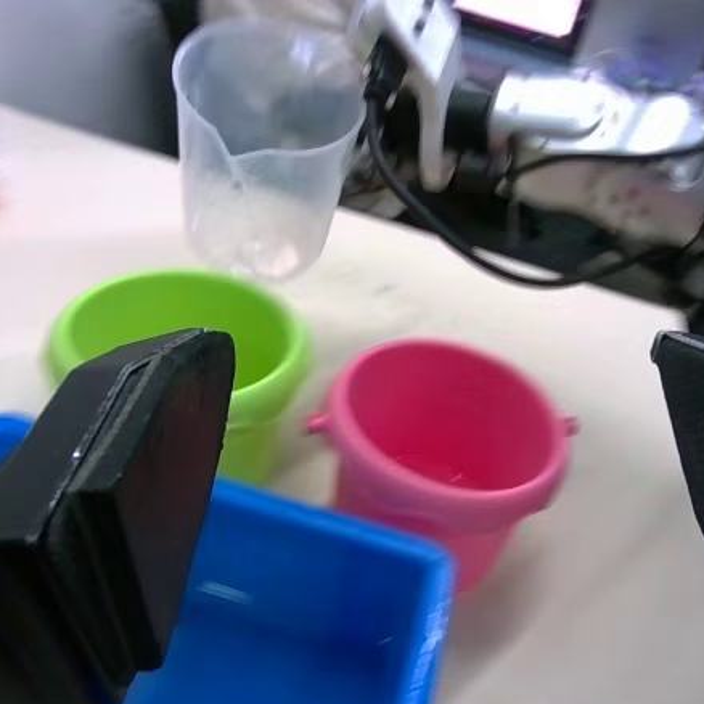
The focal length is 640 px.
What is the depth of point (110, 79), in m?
0.836
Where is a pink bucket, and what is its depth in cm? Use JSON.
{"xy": [462, 466], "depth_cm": 35.6}
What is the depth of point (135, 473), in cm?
6.2
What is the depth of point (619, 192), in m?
0.348
